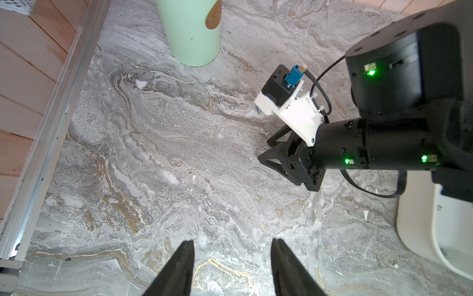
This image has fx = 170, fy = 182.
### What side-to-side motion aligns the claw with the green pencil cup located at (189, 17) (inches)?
2.5 to the left

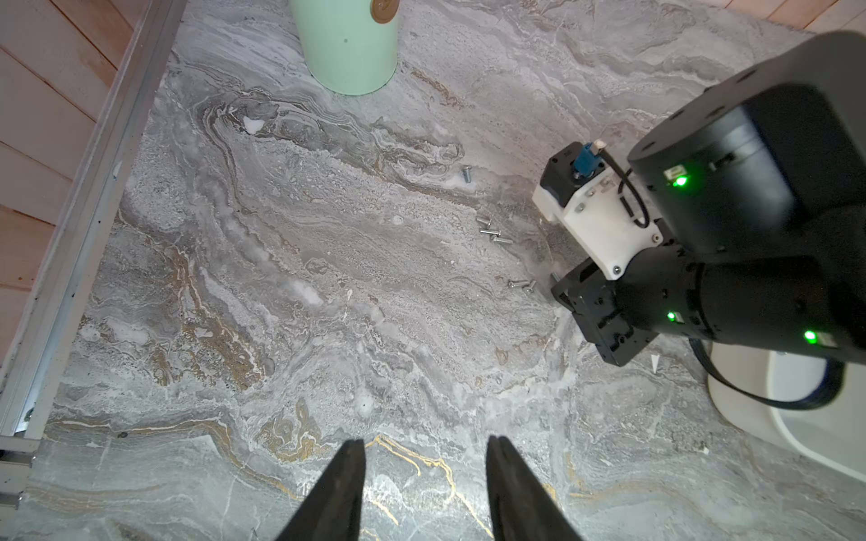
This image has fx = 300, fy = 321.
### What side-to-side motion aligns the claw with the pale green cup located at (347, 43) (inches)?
2.8 to the left

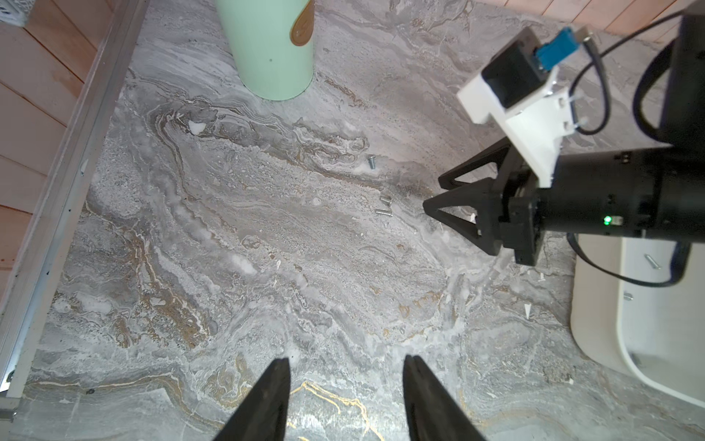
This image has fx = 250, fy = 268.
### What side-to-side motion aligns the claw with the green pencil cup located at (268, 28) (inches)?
3.1 to the left

